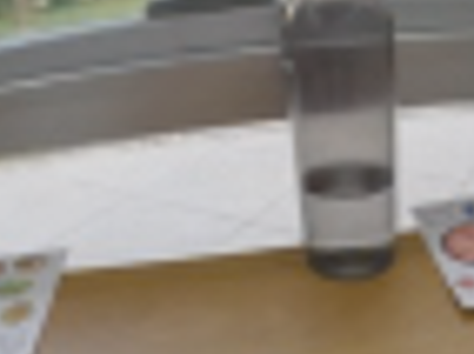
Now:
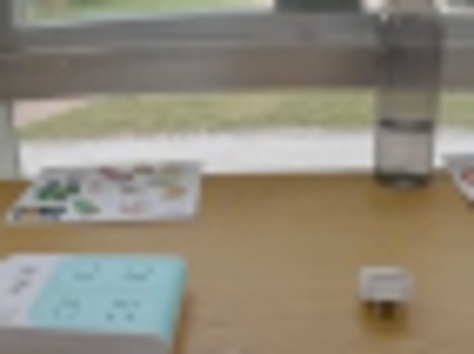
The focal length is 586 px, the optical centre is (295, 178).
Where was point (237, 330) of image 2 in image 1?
out of view
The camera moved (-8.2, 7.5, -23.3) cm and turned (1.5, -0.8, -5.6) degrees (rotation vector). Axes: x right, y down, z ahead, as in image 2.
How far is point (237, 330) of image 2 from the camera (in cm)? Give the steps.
In image 1: out of view, so can't triangulate
Depth ≈ 41.4 cm
